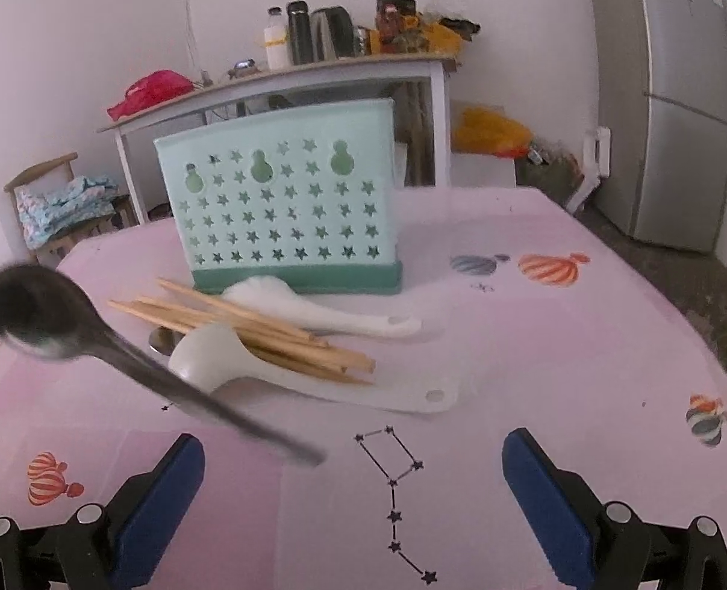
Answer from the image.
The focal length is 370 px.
> What distance separates pixel [46, 229] from the camera? Measure in centimeters.
About 93.2 centimetres
> How far back from the lens is pixel [223, 469]? Measure in centimeters.
About 15.2 centimetres
> Which has more distance from the camera: pixel [98, 86] or pixel [539, 312]?
Pixel [98, 86]
> Estimate the distance that separates pixel [98, 86] and pixel [539, 312]. Measure in centimeters.
About 211.9 centimetres
> Please tell me the depth of pixel [515, 156] as seen from the camera. Measure in centimeters.
About 160.9 centimetres
